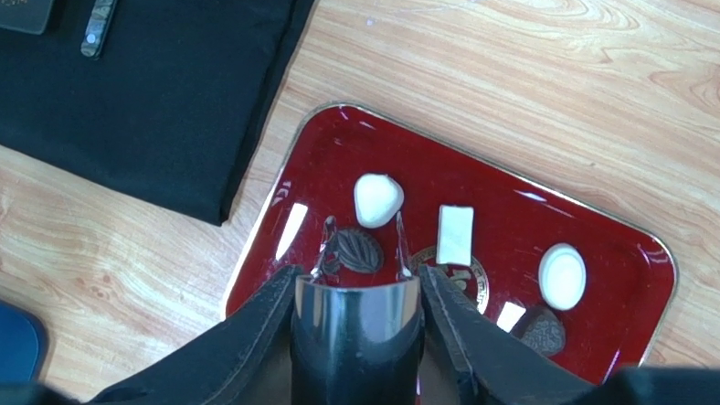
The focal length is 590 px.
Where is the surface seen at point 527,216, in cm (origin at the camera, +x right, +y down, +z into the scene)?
(10.2, 0.8, 35.9)

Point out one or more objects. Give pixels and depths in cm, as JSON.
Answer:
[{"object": "red tray", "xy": [508, 213], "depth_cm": 36.0}]

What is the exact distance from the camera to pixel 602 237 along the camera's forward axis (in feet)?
1.157

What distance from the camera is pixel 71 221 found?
0.392m

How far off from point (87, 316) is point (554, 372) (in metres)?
0.376

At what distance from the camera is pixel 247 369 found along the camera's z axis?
8.3 centimetres

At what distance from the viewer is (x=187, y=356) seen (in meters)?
0.088

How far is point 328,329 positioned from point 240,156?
0.929ft

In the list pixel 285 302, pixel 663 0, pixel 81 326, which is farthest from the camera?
pixel 81 326

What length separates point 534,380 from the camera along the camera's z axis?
0.077m

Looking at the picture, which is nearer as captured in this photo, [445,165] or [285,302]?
[285,302]

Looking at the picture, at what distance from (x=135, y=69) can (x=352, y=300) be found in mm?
330

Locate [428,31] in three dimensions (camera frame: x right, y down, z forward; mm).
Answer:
(44, -108, 373)

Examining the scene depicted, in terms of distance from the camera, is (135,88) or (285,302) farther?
(135,88)

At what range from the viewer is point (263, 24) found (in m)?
0.374

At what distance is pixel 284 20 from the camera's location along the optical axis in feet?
1.218

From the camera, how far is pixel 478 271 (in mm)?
361

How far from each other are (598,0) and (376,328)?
0.330m
